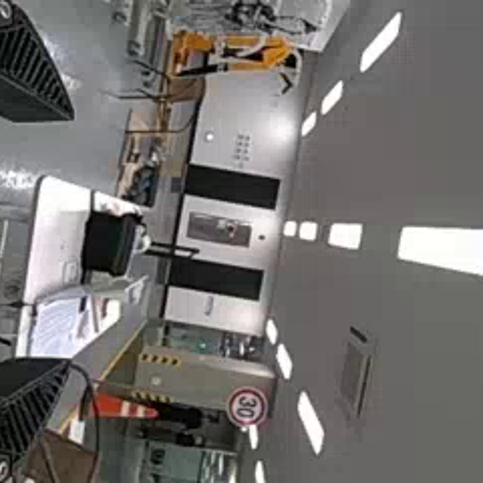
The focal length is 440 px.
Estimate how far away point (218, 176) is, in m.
8.592
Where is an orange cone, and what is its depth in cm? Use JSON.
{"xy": [115, 407], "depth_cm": 476.5}
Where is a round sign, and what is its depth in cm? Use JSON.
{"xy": [248, 403], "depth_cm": 514.9}
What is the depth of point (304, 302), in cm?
657.6
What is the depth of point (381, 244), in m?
4.096
